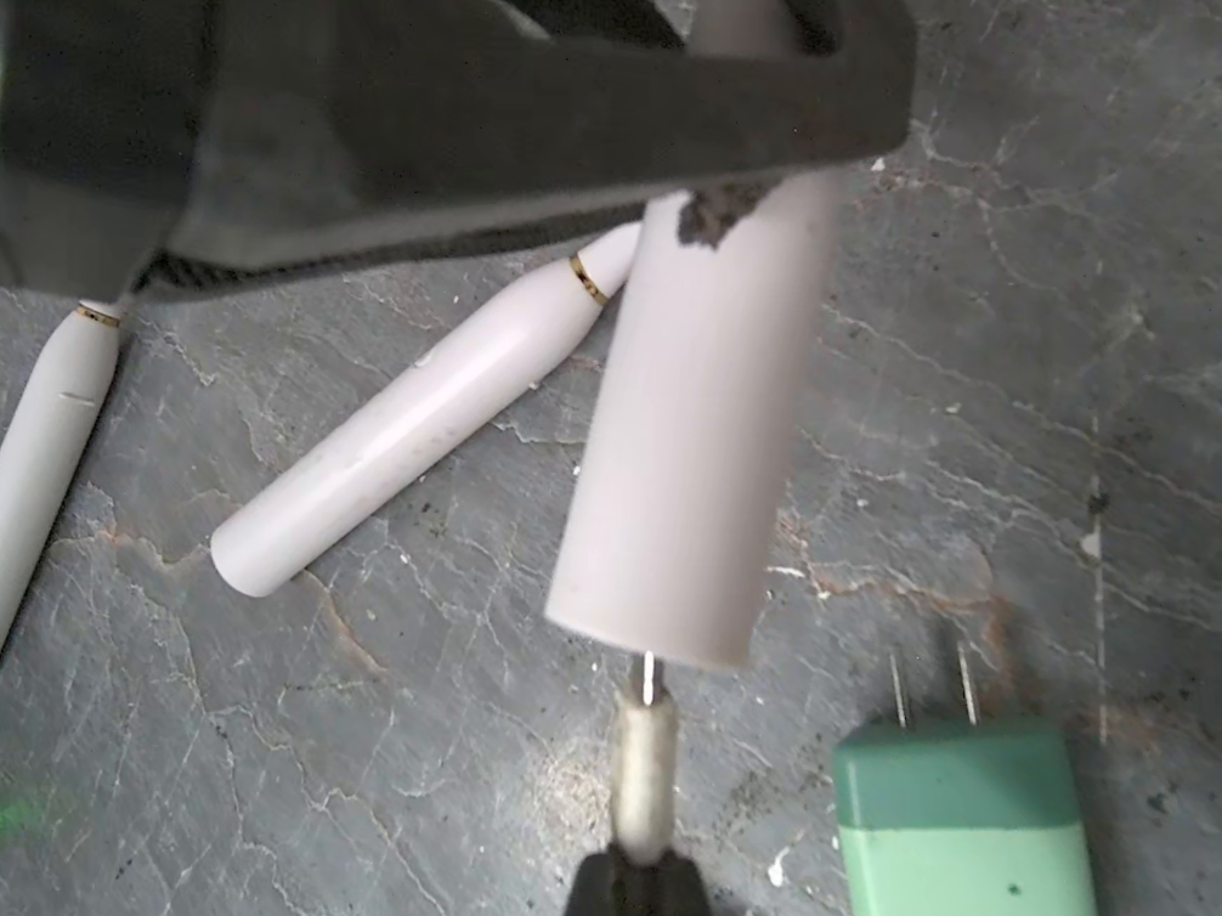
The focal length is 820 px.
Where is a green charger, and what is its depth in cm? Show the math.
Location: (968, 865)
Edges: (848, 877), (1085, 840)
Size in pixels = √((1085 − 848)² + (877 − 840)²) = 240 px
Physical size ≈ 4.1 cm
Depth = focal length × physical size / size in pixels = 820 × 4.1 / 240 = 14.0 cm
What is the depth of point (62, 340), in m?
0.295
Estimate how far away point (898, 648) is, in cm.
17.7
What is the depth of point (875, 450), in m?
0.186
